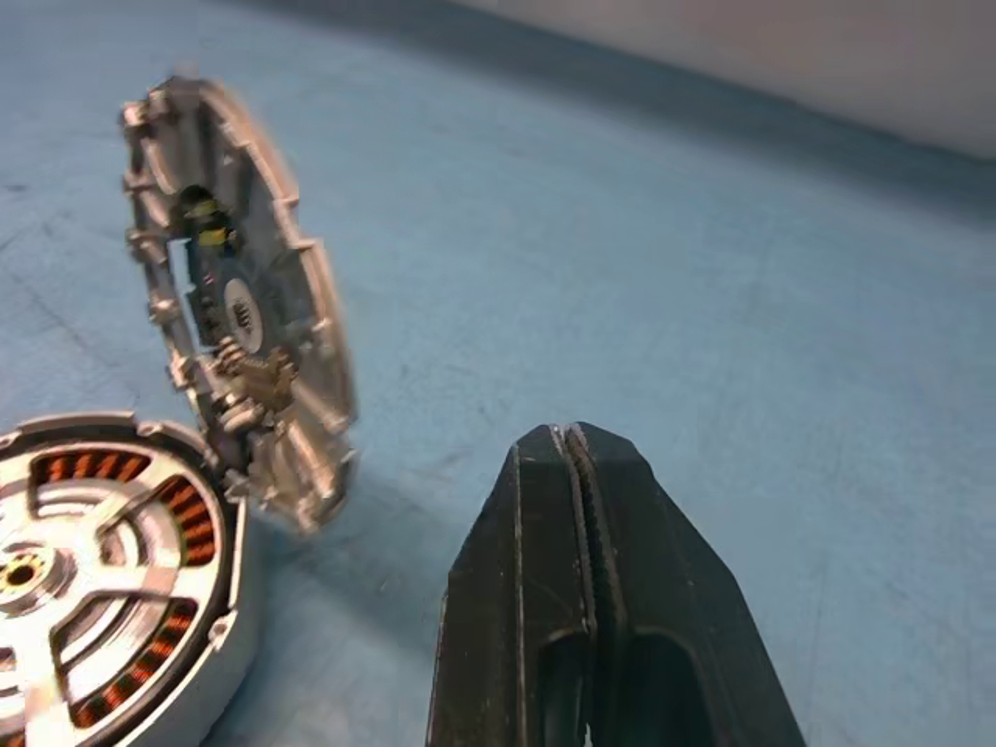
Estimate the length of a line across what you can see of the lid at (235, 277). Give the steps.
Real span ≈ 9.6 cm
Edges: (181, 76), (303, 530)
Span in pixels = √((303 − 181)² + (530 − 76)²) = 470 px
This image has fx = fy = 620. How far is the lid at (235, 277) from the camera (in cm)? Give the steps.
Depth = focal length × real span / span in pixels = 620 × 9.6 / 470 = 12.7 cm
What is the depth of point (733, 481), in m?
0.217
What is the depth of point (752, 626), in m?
0.063
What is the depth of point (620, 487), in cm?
7.7
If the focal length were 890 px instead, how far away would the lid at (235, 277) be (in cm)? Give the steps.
Depth = focal length × real span / span in pixels = 890 × 9.6 / 470 = 18.2 cm
